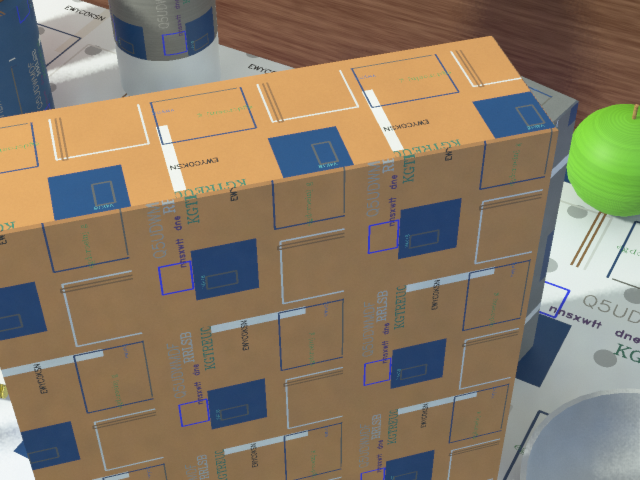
**From the camera, how far is the spot at pixel [218, 202]? Reply in plain English.**
The spot at pixel [218, 202] sits about 0.331 m away.

**From the camera, how far is the spot at pixel [535, 171]? Reply in plain English.**
The spot at pixel [535, 171] sits about 0.359 m away.

**From the camera, how far is the spot at pixel [410, 301]? Reply in plain English.**
The spot at pixel [410, 301] sits about 0.385 m away.

**From the camera, how far is the spot at pixel [230, 182]? Reply in plain English.**
The spot at pixel [230, 182] sits about 0.331 m away.

**From the camera, how far is the spot at pixel [217, 392]? Reply in plain English.**
The spot at pixel [217, 392] sits about 0.389 m away.

**From the camera, how far is the spot at pixel [361, 444]? Reply in plain English.**
The spot at pixel [361, 444] sits about 0.433 m away.

